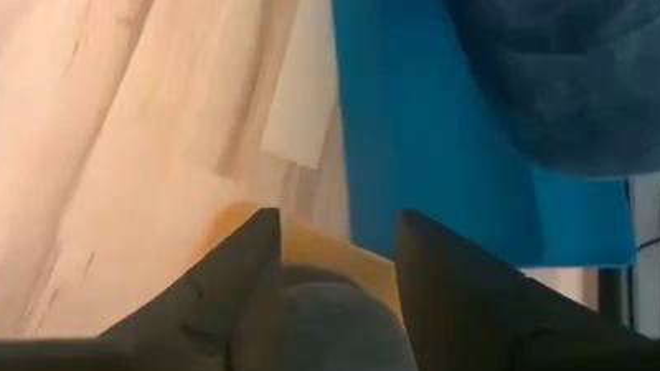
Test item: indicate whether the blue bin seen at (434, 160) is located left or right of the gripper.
Right.
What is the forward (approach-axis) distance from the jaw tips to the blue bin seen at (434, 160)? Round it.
Around 27 cm.
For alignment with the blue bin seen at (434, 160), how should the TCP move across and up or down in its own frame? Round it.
Right by 9 cm / down by 10 cm.
